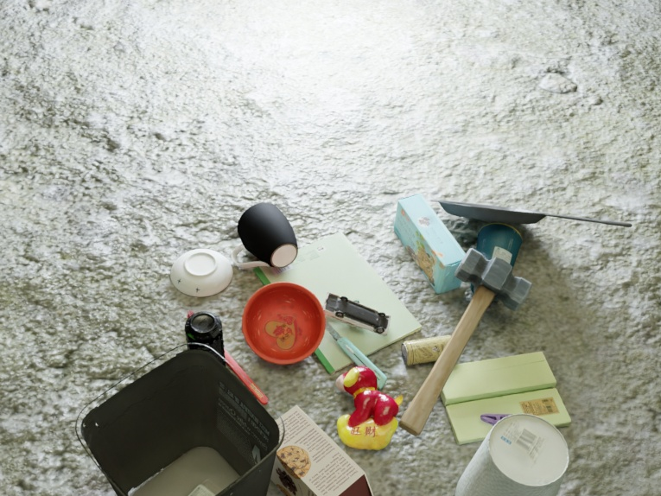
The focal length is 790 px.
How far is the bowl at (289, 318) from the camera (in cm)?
124.7
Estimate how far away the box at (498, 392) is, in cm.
122.8
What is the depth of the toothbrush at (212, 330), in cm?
123.6
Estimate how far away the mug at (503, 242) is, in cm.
136.7
